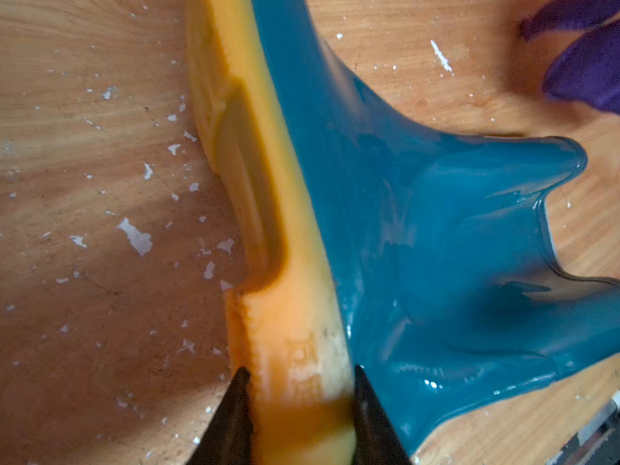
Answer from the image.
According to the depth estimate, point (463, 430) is 18.9 centimeters from the camera.
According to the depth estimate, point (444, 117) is 21.9 centimeters from the camera.
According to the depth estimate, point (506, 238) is 22.2 centimeters from the camera.
